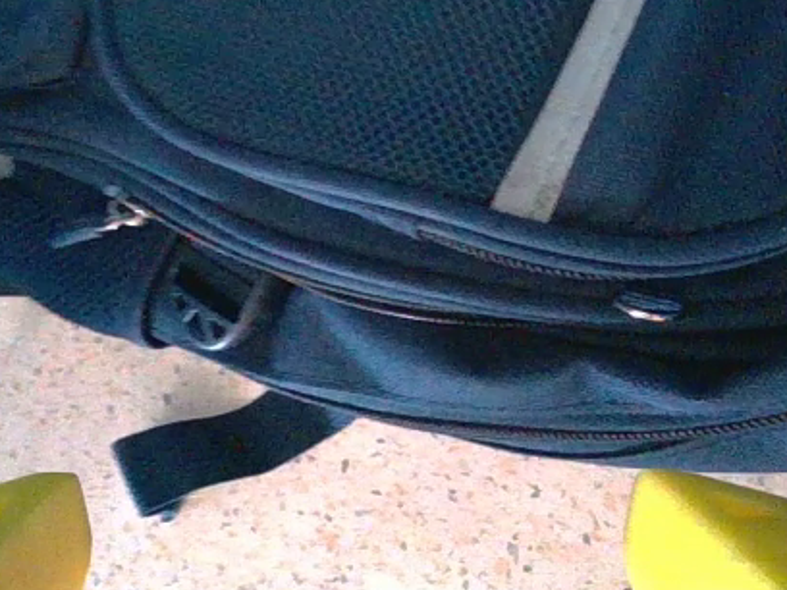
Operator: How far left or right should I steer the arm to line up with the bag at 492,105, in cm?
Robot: Something like 2.3 cm to the right.
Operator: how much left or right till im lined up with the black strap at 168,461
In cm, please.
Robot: That's 5.7 cm to the left.
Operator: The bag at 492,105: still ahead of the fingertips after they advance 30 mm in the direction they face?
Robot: Yes
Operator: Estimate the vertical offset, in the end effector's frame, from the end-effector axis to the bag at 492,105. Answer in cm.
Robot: Move 3.6 cm up.
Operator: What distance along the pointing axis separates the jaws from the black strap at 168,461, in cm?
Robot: About 11.1 cm along the axis.
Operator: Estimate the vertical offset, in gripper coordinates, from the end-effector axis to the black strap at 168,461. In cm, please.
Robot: The gripper should go 9.6 cm down.
